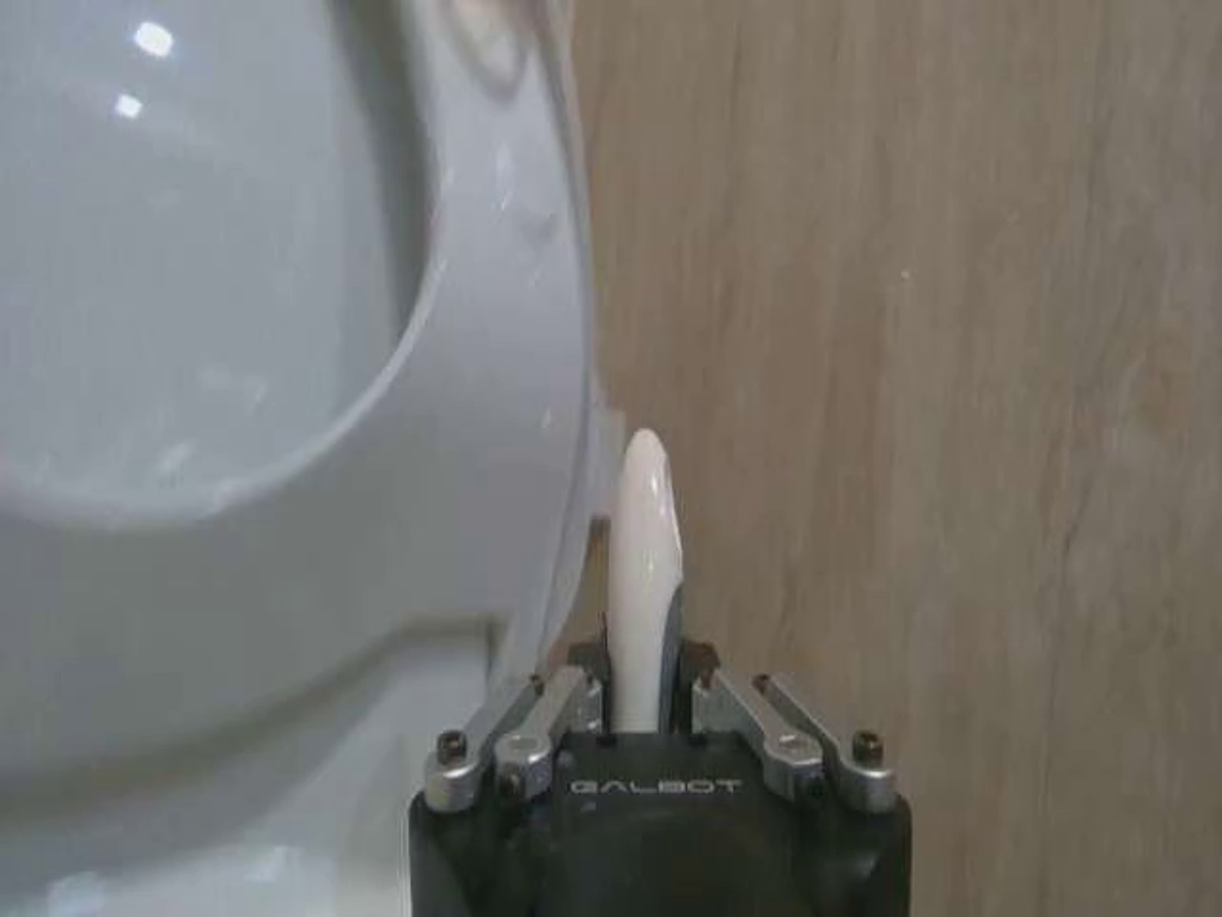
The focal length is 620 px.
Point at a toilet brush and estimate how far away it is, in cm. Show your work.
Position in the image: (646, 572)
Edges: (607, 579), (682, 583)
Size in the image = √((682 - 607)² + (583 - 579)²) = 75 px
True size ≈ 2.3 cm
Depth = focal length · true size / size in the image = 620 · 2.3 / 75 = 19.0 cm
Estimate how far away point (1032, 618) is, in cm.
39.4
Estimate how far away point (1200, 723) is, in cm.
33.6
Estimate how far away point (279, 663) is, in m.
0.219
